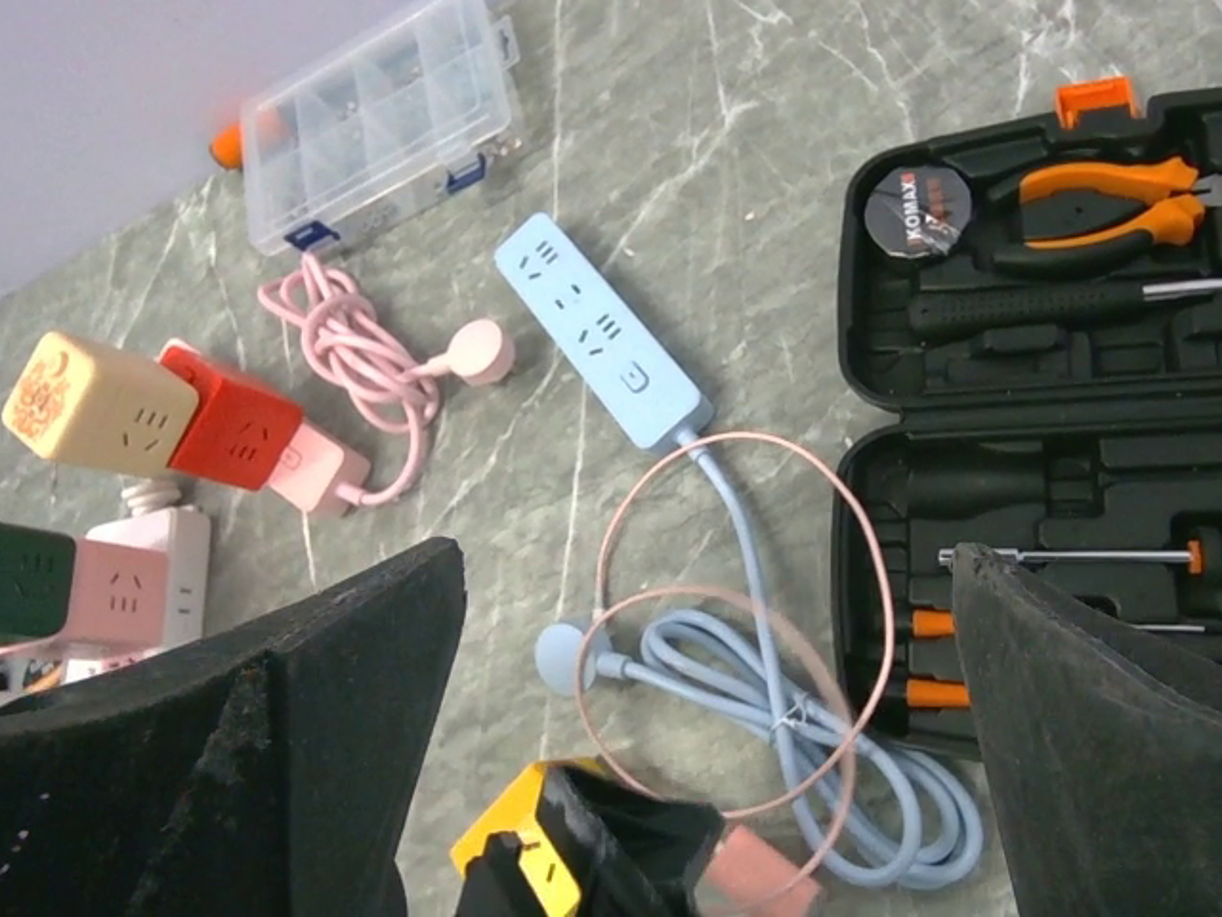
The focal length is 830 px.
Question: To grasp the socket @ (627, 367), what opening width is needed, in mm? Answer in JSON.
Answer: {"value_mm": 43}

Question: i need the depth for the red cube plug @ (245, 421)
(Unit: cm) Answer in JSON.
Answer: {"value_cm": 48.2}

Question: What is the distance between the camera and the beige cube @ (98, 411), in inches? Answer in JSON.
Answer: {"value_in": 16.3}

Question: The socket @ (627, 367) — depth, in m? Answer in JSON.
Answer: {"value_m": 0.445}

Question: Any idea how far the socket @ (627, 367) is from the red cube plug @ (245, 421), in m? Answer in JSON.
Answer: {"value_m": 0.233}

